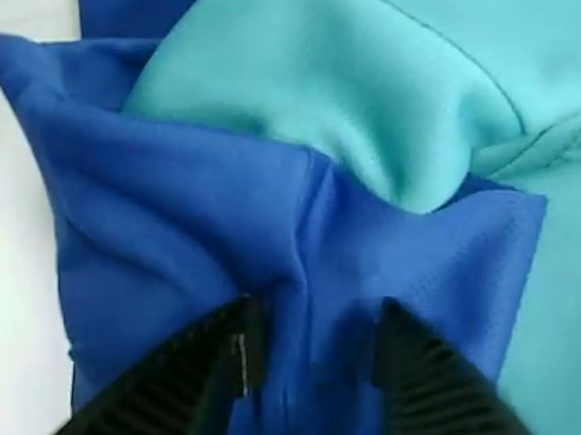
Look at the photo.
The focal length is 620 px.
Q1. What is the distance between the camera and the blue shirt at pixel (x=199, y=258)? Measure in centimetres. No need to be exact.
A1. 14 cm

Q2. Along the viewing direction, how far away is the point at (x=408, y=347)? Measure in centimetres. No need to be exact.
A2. 12 cm

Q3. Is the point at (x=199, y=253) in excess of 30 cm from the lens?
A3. no

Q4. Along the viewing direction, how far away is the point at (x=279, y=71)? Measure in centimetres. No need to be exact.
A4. 15 cm

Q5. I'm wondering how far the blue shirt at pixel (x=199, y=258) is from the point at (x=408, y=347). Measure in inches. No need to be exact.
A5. 2 in

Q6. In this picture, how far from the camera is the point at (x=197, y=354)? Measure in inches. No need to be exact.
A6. 4 in

